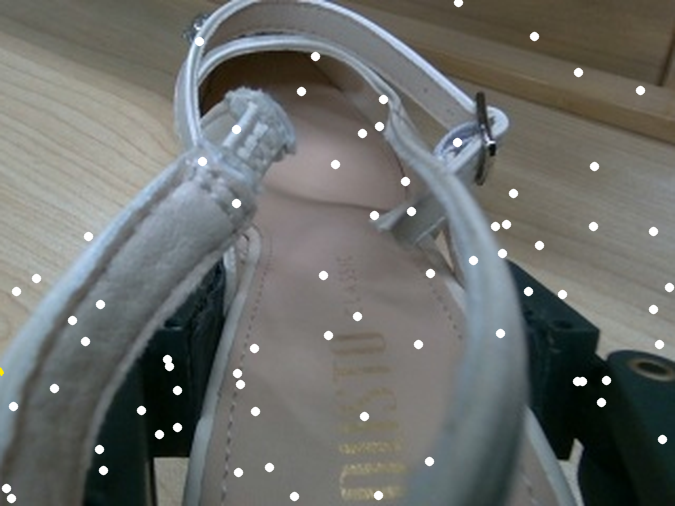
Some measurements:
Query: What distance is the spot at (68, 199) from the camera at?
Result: 17.0 centimetres
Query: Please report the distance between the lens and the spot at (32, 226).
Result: 16.2 centimetres
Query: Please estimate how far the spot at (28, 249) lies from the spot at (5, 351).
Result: 3.9 centimetres
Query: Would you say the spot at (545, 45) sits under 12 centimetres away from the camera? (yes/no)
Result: no
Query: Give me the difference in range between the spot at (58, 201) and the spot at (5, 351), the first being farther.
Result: 3.4 centimetres
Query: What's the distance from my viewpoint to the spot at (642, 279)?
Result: 15.6 centimetres
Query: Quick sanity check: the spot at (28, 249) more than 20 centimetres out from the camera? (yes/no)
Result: no
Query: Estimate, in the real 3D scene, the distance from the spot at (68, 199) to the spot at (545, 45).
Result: 22.2 centimetres
